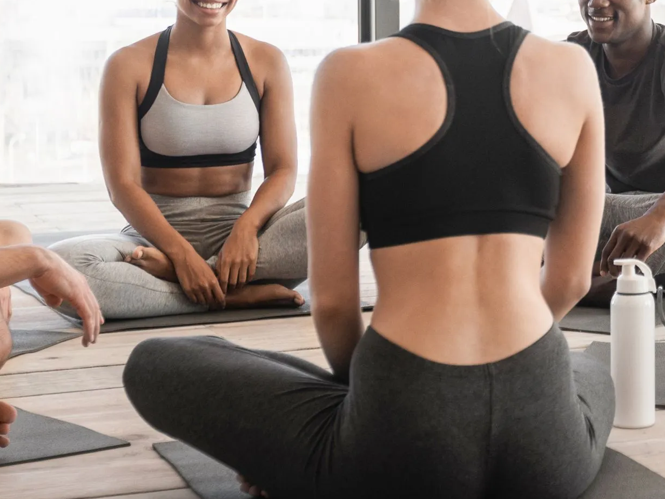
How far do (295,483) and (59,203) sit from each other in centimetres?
378

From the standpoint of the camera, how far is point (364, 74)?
4.53 ft

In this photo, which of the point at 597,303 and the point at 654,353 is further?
the point at 597,303

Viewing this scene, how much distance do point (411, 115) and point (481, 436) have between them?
14.8 inches

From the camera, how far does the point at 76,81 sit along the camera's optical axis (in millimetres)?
5936

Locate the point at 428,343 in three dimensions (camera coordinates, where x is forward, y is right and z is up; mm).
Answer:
(1401, 110, -107)

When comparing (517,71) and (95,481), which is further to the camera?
(95,481)

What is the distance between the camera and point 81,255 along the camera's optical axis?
2.79 metres

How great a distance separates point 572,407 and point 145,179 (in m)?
1.73

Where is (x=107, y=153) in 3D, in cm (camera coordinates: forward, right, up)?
(288, -53, 23)

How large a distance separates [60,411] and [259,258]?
90 centimetres

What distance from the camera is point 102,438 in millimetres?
1912

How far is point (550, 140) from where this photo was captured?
4.66ft

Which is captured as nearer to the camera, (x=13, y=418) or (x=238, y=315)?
(x=13, y=418)

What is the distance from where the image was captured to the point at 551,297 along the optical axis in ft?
5.24

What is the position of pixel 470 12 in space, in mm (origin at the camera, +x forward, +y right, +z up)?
(1416, 161, 278)

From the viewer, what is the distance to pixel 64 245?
9.29 feet

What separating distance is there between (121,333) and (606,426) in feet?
4.47

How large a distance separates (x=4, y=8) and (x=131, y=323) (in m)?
3.44

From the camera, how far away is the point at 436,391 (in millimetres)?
1394

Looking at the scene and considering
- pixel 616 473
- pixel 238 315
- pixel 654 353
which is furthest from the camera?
pixel 238 315

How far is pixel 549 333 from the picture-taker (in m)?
1.45

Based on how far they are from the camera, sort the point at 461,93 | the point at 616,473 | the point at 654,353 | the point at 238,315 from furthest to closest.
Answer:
1. the point at 238,315
2. the point at 654,353
3. the point at 616,473
4. the point at 461,93
